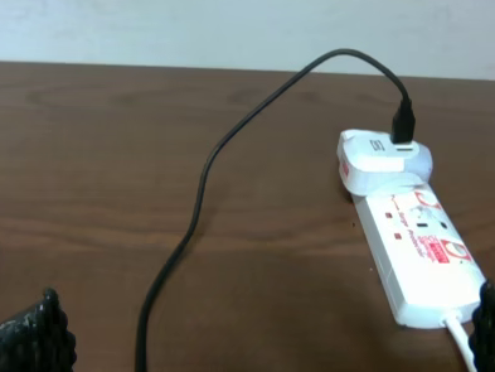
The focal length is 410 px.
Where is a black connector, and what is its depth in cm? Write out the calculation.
Pixel: (402, 130)
Edges: (401, 143), (407, 96)
Apparent size = sqrt((407 - 401)^2 + (143 - 96)^2) = 47 px
Real size ≈ 3.8 cm
Depth = focal length * real size / apparent size = 410 * 3.8 / 47 = 33.1 cm
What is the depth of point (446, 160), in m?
0.427
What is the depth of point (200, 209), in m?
0.346
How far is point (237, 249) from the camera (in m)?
0.313
